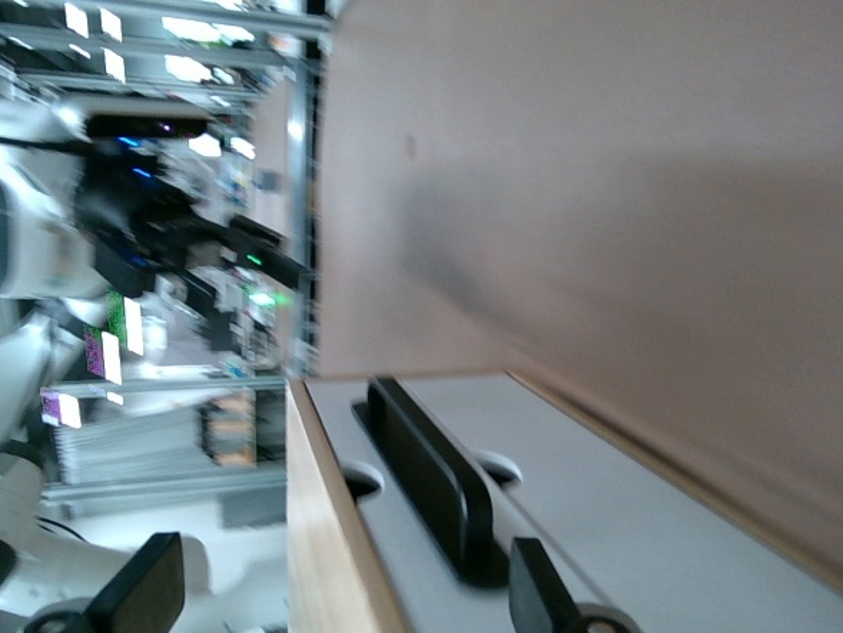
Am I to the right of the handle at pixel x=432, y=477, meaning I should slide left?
No
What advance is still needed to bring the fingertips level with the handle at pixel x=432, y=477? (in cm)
10.0
